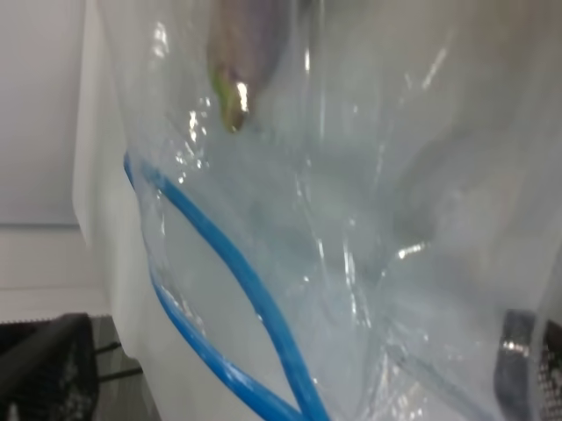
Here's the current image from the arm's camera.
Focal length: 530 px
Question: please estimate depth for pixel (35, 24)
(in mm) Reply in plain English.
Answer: From where the picture was taken, pixel (35, 24) is about 727 millimetres away.

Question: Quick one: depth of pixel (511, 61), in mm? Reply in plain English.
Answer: From where the picture was taken, pixel (511, 61) is about 150 millimetres away.

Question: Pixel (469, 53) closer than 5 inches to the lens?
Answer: no

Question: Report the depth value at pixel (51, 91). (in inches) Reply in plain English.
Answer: Pixel (51, 91) has a depth from the camera of 30.8 inches.

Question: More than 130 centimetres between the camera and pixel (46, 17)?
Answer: no

